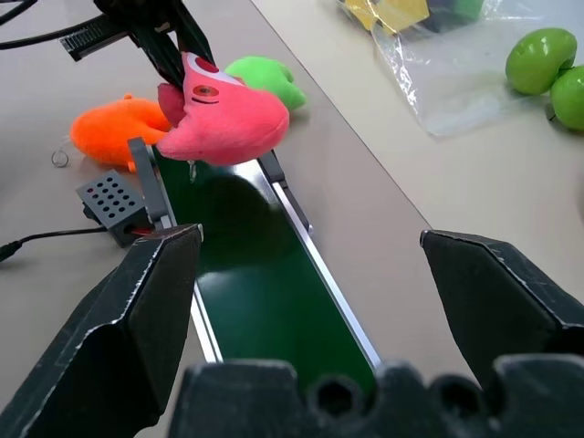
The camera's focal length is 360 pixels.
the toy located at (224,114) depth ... 21.9 cm.
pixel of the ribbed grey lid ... No ribbed grey lid visible.
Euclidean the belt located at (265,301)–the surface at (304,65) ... 35.5 cm.
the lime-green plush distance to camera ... 38.2 cm.
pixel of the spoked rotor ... No spoked rotor in this image.
